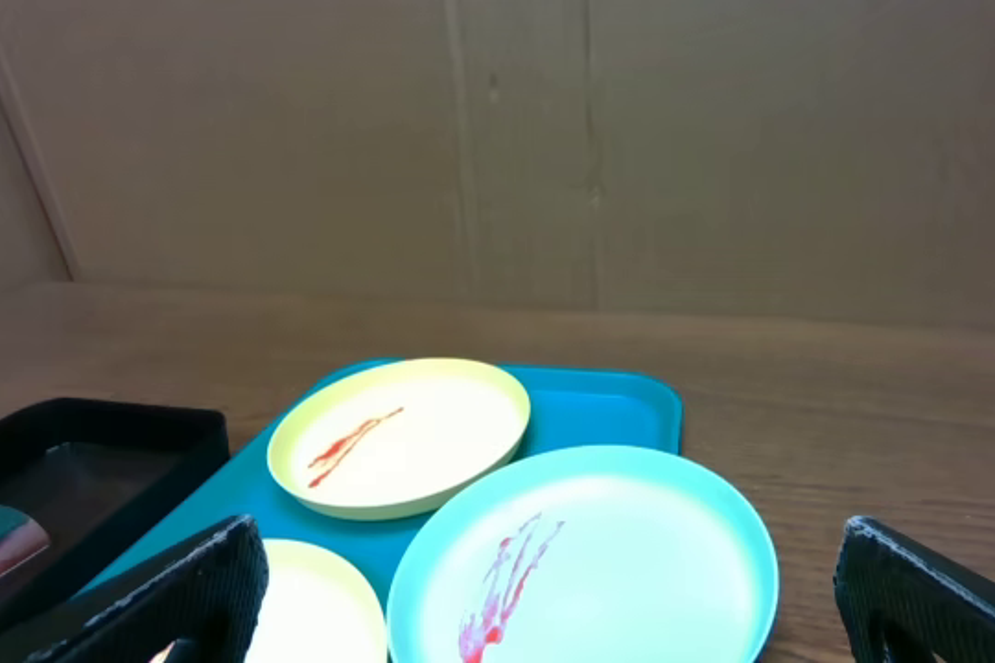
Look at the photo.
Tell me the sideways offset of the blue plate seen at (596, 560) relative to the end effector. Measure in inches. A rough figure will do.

Just about 1 inch to the right.

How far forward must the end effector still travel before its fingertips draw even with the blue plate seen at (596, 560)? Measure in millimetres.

I'd say 172 millimetres.

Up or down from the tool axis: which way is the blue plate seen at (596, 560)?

The gripper should go down.

